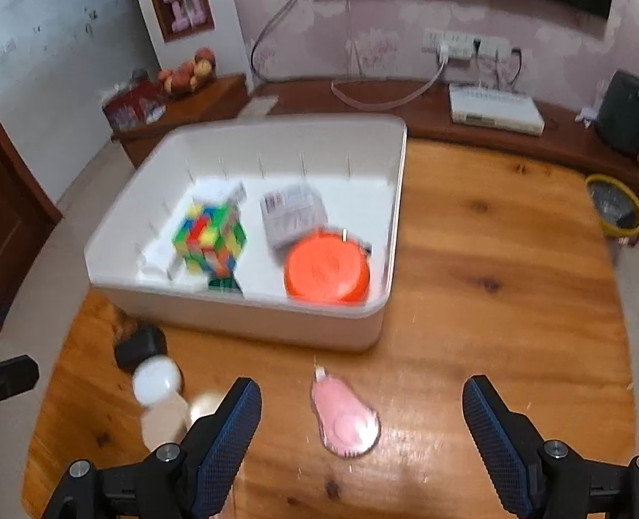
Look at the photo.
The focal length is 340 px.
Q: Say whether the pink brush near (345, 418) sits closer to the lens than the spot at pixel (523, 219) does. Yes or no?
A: yes
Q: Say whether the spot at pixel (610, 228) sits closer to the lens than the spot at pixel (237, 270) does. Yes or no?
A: no
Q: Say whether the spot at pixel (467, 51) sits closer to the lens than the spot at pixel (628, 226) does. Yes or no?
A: no
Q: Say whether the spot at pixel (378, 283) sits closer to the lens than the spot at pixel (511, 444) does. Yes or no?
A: no
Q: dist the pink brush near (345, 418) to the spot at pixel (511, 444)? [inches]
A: 7.3 inches
